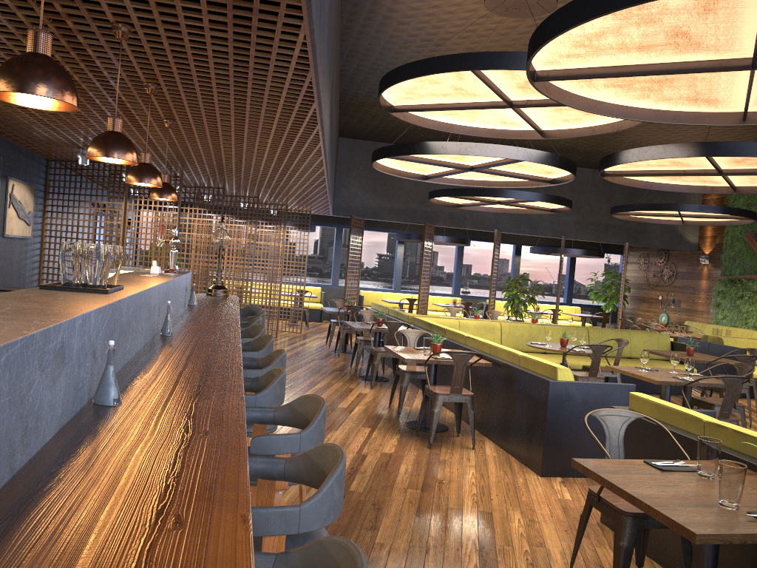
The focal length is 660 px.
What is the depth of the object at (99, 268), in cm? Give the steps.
Endpoints: (98, 243), (97, 287)
Real span ≈ 19.2 cm
Apparent span = sqrt((98 - 97)^2 + (287 - 243)^2) = 44 px
Distance from the camera = focal length * real span / apparent span = 660 * 19.2 / 44 = 288.0 cm
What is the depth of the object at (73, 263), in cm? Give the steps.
Endpoints: (73, 241), (72, 285)
Real span ≈ 19.2 cm
Apparent span = sqrt((73 - 72)^2 + (285 - 241)^2) = 44 px
Distance from the camera = focal length * real span / apparent span = 660 * 19.2 / 44 = 288.0 cm
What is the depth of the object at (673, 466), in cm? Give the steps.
Endpoints: (644, 462), (696, 464)
Real span ≈ 25.6 cm
Apparent span = sqrt((696 - 644)^2 + (464 - 462)^2) = 52 px
Distance from the camera = focal length * real span / apparent span = 660 * 25.6 / 52 = 324.9 cm
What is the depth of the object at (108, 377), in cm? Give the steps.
Endpoints: (108, 340), (116, 405)
Real span ≈ 21.2 cm
Apparent span = sqrt((116 - 108)^2 + (405 - 340)^2) = 65 px
Distance from the camera = focal length * real span / apparent span = 660 * 21.2 / 65 = 215.3 cm
